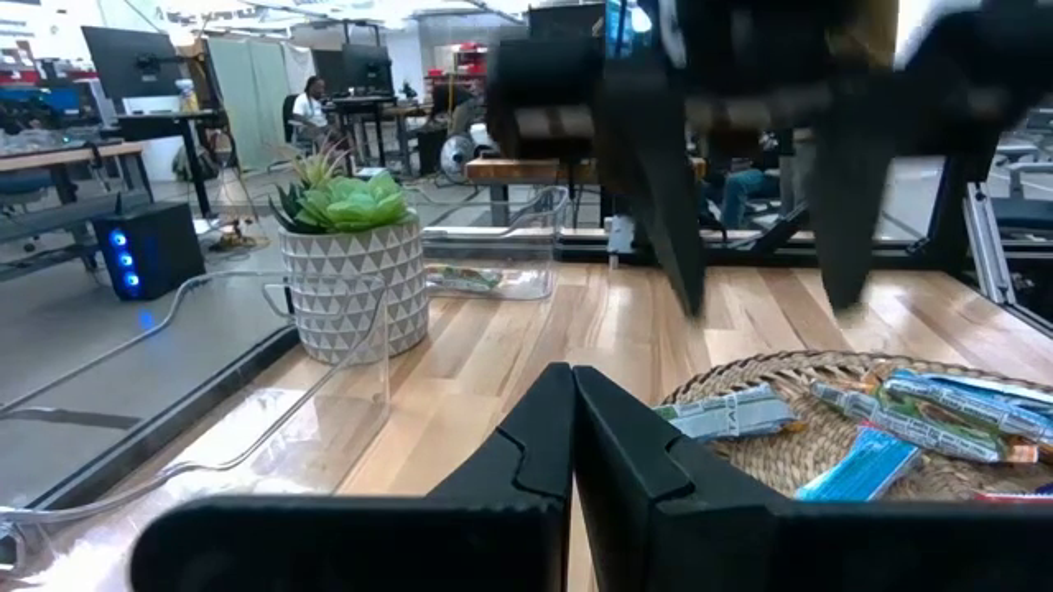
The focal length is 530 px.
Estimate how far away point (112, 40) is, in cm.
359.0
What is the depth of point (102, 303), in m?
3.254
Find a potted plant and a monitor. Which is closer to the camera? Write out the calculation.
Potted plant: pixel (349, 222), depth ≈ 46.4 cm
Monitor: pixel (134, 55), depth ≈ 371.4 cm
Compare the depths: 46.4 < 371.4
Closer to the camera: potted plant
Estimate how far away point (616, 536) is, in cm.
7.3
